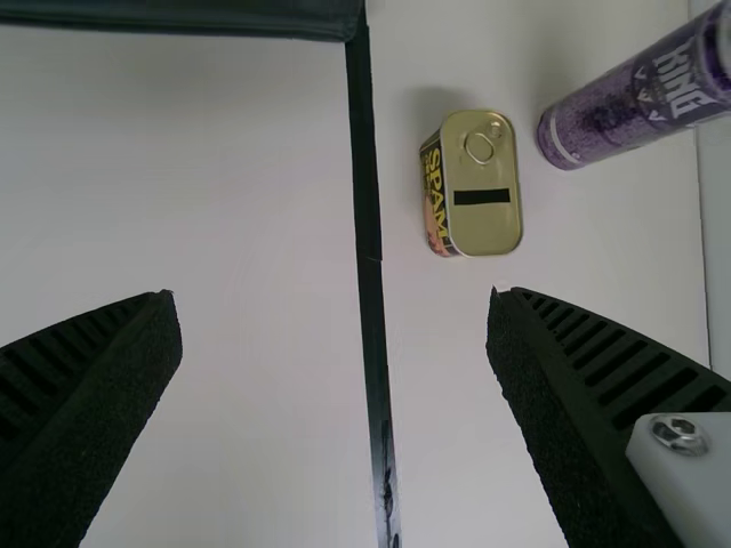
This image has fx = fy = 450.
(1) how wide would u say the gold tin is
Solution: It measures about 6.5 centimetres.
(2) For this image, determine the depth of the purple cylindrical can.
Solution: I'd say 24.6 centimetres.
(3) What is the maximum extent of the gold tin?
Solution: 10.0 centimetres or so.
